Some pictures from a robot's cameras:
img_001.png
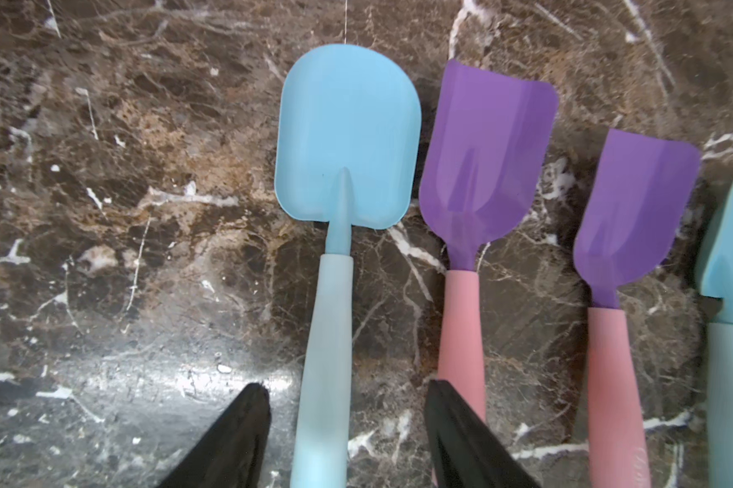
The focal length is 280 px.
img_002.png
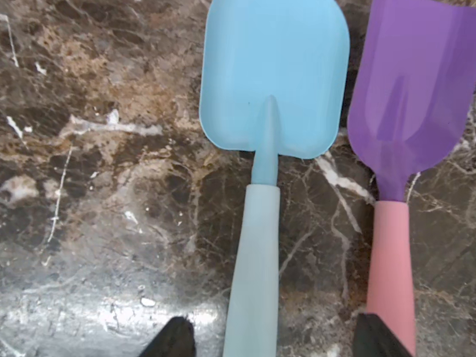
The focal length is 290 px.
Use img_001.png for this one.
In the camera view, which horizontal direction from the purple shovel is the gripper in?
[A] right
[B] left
B
